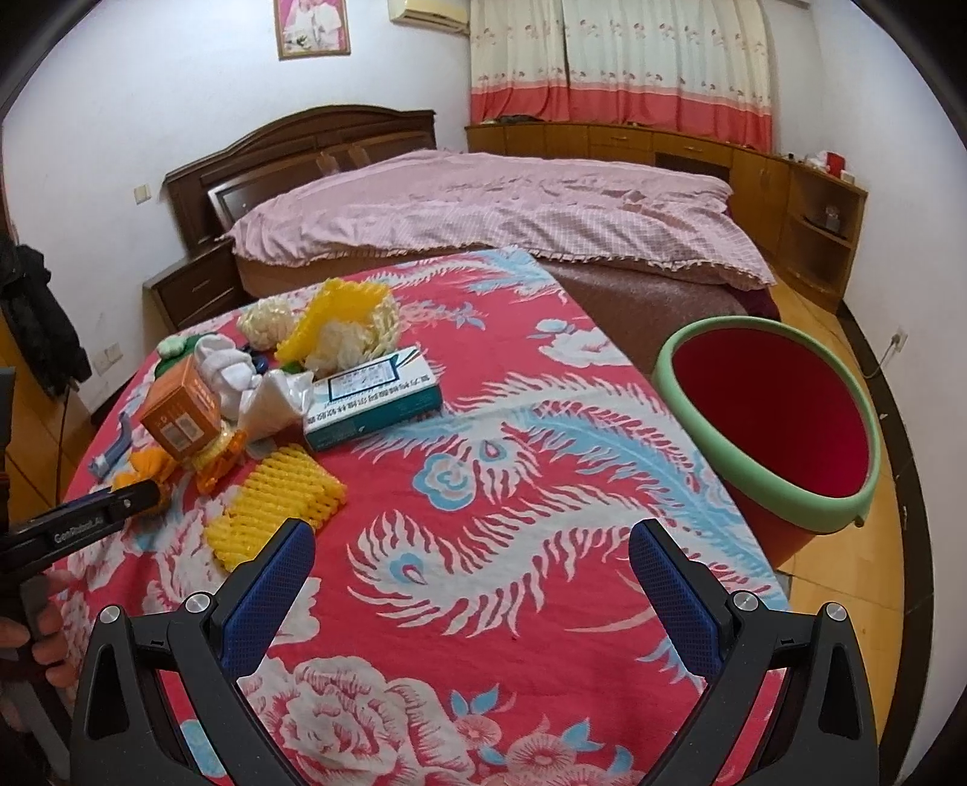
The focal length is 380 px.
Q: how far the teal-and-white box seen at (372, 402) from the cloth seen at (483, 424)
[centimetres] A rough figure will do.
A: 7
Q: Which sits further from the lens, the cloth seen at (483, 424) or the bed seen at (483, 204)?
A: bed
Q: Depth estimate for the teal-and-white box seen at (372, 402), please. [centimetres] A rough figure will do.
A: 22
